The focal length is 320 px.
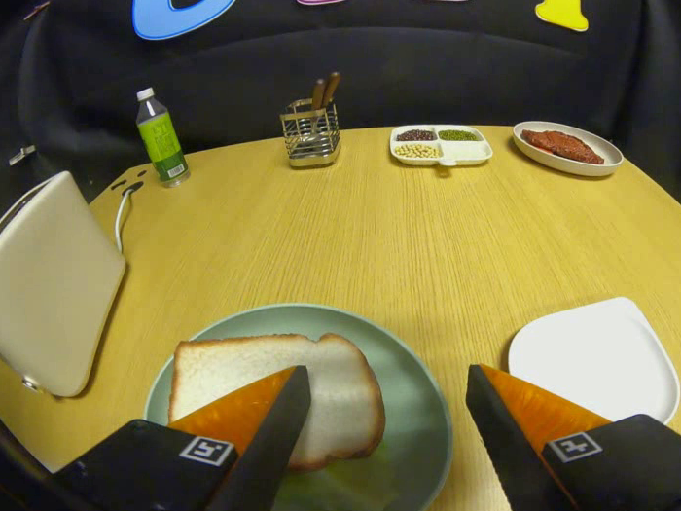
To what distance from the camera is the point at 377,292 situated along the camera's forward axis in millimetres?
280

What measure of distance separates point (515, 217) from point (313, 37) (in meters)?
0.539

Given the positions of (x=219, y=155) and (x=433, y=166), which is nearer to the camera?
(x=433, y=166)

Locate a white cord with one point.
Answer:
(119, 234)

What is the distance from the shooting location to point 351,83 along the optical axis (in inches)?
22.01

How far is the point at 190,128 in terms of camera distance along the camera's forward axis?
25.28 inches

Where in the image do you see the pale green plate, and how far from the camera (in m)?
(422, 432), 0.160 m

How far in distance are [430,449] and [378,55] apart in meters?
0.683

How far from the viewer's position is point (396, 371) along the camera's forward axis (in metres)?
0.198

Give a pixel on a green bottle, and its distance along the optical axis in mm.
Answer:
[161, 138], 472 mm

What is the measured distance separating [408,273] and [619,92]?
817 millimetres

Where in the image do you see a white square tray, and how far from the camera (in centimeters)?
[597,359], 17.5 centimeters

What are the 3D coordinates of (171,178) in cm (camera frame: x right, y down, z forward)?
(-32.3, -16.0, 52.5)

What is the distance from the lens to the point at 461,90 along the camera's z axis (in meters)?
0.546

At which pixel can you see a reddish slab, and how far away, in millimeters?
[566, 148], 386 millimeters

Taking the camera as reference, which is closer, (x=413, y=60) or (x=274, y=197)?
(x=274, y=197)

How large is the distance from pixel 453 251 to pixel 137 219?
49.1cm

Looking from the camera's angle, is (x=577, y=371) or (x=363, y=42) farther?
(x=363, y=42)

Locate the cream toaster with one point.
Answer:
(43,281)

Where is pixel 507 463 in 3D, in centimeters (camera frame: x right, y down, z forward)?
(5.3, 8.4, 7.5)

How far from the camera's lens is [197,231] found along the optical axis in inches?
15.67

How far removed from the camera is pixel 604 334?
7.36 inches

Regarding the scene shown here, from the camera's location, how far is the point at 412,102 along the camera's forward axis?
58.1cm
